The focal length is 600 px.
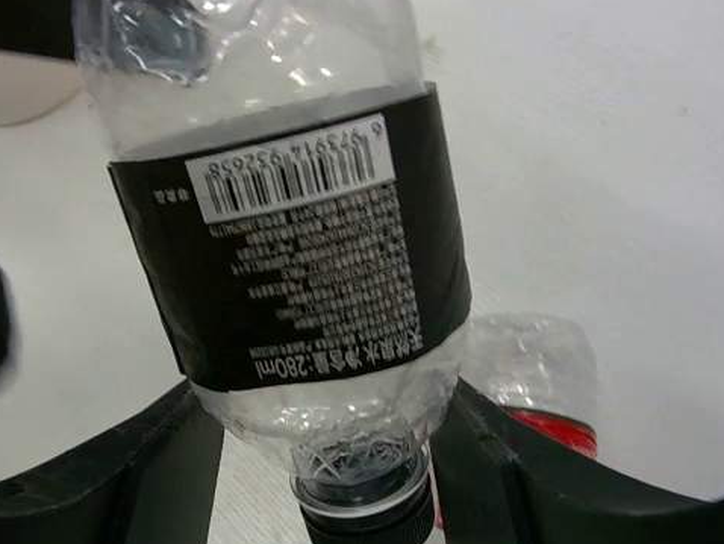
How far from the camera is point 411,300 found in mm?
103

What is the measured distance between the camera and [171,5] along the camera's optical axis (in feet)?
0.32

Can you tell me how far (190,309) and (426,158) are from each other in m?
0.05

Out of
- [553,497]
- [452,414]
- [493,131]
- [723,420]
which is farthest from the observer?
[493,131]

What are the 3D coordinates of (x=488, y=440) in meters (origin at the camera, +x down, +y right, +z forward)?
(0.026, 0.020, 0.094)

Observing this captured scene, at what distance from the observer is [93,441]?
0.09 m

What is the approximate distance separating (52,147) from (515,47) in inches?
11.89

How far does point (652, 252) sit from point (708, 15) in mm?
138

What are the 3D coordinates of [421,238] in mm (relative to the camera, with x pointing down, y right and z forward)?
(-5, 10, 101)

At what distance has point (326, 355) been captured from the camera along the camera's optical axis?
0.10m

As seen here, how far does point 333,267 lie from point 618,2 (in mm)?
326

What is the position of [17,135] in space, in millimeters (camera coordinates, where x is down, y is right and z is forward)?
(-95, -239, 401)

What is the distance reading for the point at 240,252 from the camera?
0.311 ft

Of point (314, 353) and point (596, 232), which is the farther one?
point (596, 232)

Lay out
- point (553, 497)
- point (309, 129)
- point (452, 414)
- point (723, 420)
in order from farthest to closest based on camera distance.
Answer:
point (723, 420)
point (452, 414)
point (309, 129)
point (553, 497)

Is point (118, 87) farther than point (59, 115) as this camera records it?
No

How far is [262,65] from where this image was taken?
95 mm

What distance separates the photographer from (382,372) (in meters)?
0.11

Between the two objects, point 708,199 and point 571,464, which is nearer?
point 571,464

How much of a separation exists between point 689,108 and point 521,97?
0.277 feet

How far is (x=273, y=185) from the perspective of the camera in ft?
0.30

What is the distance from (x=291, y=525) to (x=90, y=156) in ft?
0.87

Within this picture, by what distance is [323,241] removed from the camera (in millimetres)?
95
